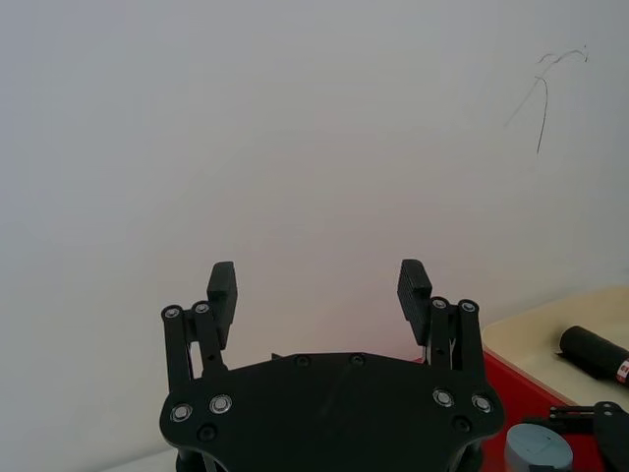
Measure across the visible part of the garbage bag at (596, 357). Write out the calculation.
True size ≈ 5.9 cm
Opposite edges: (588, 374), (606, 339)
Size in pixels = √((606 - 588)² + (374 - 339)²) = 39 px
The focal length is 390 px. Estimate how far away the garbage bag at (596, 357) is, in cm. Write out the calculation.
Depth = focal length × true size / size in pixels = 390 × 5.9 / 39 = 59.0 cm
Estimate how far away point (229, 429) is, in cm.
10.0
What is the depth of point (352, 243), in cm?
48.5
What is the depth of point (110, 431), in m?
0.427
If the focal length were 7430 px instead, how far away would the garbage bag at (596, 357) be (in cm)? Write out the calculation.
Depth = focal length × true size / size in pixels = 7430 × 5.9 / 39 = 1124.0 cm
